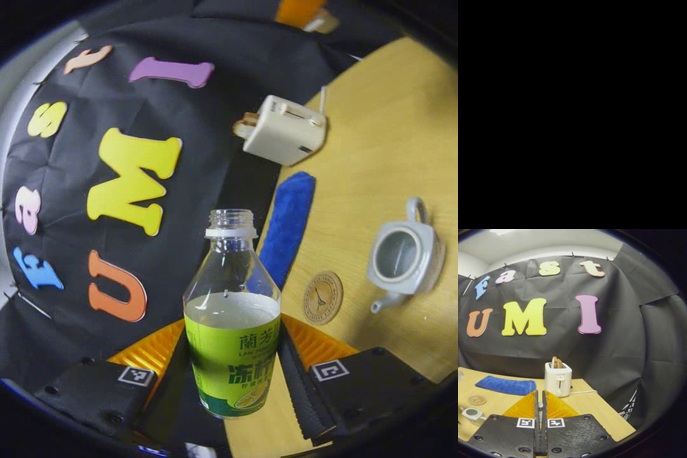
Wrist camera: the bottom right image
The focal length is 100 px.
**Question:** How far off is the towel @ [506, 385] from whoever took this picture?
**Answer:** 449 millimeters

**Question:** Compare the depth of the spot at pixel [541, 354] and the spot at pixel [492, 403]; which is closer to the camera?
**Answer:** the spot at pixel [492, 403]

**Question:** How far does the towel @ [506, 385] sit from the spot at pixel [492, 403]?
**Answer:** 196 millimeters

**Question:** what is distance of the spot at pixel [588, 369] to the camera
**Answer:** 684 millimeters

**Question:** Let me check the distance from the spot at pixel [588, 369] to the spot at pixel [471, 353].
**Answer:** 979 millimeters

**Question:** Tell me the distance from the viewpoint to the spot at pixel [464, 378].
**Answer:** 350 millimeters

